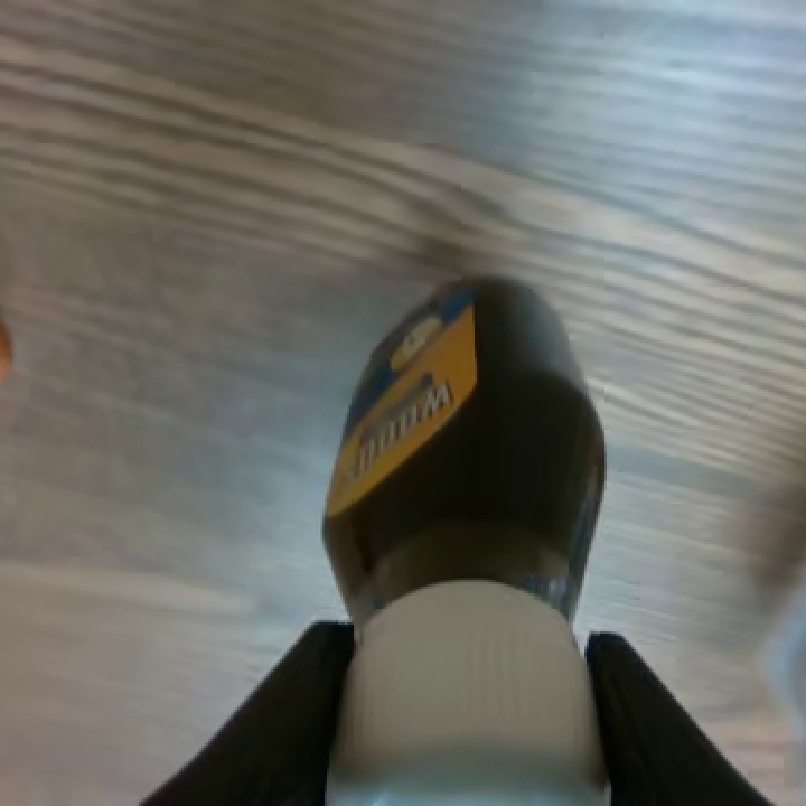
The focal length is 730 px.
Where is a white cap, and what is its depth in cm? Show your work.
Location: (469, 679)
Endpoints: (345, 691), (589, 691)
Apparent size = 589 - 345 = 244 px
True size: about 2.7 cm
Depth = focal length * true size / apparent size = 730 * 2.7 / 244 = 8.1 cm
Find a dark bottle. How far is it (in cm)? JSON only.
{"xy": [469, 480], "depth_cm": 10.9}
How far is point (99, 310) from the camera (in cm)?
20.8
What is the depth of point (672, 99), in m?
0.181
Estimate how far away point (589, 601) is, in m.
0.249
